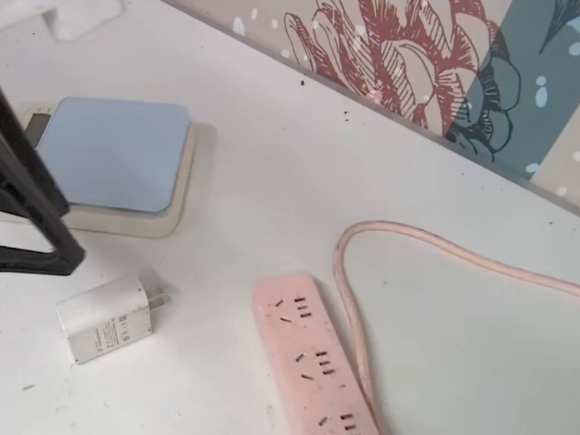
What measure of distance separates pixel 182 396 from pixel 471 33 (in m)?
0.411

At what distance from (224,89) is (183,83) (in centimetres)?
4.6

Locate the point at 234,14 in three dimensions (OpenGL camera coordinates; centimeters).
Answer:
(-7.6, 23.1, -68.8)

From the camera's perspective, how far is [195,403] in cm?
32.9

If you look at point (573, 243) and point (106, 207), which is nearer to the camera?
point (106, 207)

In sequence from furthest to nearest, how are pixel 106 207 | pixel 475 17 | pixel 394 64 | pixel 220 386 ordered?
pixel 394 64
pixel 475 17
pixel 106 207
pixel 220 386

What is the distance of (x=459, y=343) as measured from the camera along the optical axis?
1.304ft

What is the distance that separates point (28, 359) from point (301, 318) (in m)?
0.194

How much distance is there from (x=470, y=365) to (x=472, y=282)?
0.240 feet

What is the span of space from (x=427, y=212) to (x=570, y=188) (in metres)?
0.151

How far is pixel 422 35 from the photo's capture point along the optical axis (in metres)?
0.576

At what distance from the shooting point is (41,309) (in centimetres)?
35.7

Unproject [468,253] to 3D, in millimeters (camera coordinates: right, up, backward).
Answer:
(134, -30, -452)

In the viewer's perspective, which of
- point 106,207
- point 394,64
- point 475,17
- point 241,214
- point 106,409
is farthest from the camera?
point 394,64

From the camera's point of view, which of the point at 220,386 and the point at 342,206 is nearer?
the point at 220,386

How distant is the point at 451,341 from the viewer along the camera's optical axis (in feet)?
1.301

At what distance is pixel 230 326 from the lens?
375 mm

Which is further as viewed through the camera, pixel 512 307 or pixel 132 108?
pixel 132 108

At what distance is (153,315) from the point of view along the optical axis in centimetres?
37.1

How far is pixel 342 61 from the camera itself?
2.073 feet

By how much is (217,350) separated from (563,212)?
0.322 meters

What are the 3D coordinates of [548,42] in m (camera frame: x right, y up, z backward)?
(0.206, 0.130, -0.523)

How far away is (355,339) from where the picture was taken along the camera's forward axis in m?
0.379
